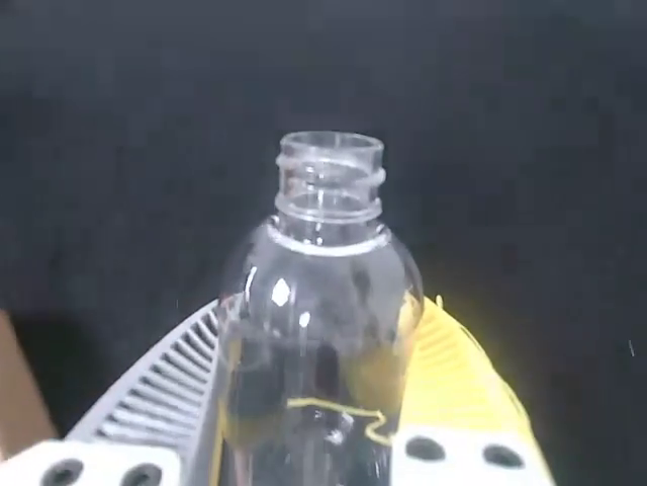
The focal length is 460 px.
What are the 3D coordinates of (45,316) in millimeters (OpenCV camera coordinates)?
(-143, 42, 248)

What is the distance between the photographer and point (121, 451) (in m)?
0.074

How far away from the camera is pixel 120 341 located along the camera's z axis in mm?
238

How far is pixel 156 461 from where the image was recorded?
2.90 inches

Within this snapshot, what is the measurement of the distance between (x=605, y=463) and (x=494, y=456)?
0.526 ft

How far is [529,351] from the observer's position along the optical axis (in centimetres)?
22.2

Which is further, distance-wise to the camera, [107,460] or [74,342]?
[74,342]

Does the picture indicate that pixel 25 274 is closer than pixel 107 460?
No

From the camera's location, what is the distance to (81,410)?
21.9 centimetres

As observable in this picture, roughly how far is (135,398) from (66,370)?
0.172 metres

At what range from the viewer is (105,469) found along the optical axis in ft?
0.233

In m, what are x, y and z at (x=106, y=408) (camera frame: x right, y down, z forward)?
(-0.037, 0.031, 0.084)

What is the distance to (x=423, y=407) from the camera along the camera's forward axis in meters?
0.091

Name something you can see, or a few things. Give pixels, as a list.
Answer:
- uncapped bottle [329, 254]

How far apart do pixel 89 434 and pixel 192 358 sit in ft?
0.087

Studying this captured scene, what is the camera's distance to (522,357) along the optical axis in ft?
0.724

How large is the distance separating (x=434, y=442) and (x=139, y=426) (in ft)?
0.169

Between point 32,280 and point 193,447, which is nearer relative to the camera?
point 193,447
